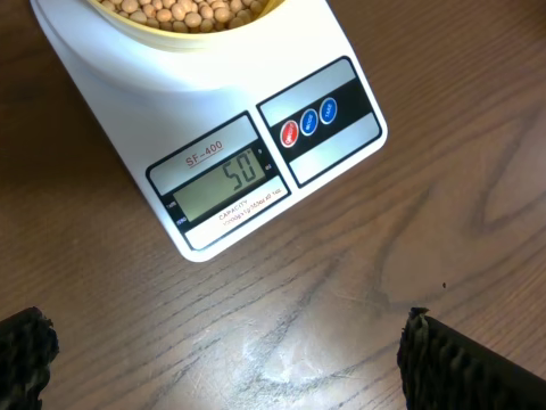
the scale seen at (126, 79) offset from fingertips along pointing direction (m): 0.13
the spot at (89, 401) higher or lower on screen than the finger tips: lower
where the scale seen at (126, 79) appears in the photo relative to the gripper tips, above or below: above
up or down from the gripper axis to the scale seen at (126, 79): up
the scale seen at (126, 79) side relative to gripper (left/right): left
